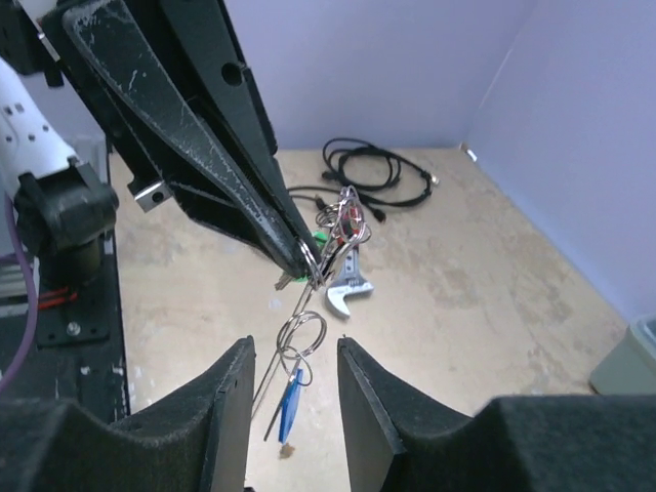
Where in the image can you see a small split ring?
(302, 333)

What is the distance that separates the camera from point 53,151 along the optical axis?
41.0cm

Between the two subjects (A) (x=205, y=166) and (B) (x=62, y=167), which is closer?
(A) (x=205, y=166)

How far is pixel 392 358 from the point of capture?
545mm

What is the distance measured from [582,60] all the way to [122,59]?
2.682ft

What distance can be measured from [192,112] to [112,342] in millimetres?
379

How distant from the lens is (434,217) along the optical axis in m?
0.777

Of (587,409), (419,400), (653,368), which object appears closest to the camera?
(587,409)

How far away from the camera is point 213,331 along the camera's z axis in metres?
0.510

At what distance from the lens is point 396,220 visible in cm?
74.4

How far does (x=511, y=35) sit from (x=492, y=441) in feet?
3.232

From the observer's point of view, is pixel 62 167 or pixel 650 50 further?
pixel 650 50

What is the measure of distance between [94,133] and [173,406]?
0.750 meters

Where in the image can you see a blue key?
(292, 395)

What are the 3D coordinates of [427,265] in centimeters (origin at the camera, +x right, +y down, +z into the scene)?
(15.0, 3.0, 68.3)

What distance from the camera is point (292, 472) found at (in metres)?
0.420

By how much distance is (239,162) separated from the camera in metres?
0.176

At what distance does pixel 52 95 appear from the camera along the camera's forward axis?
64.5 centimetres

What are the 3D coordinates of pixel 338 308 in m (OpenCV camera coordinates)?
(0.012, 0.078, 0.561)
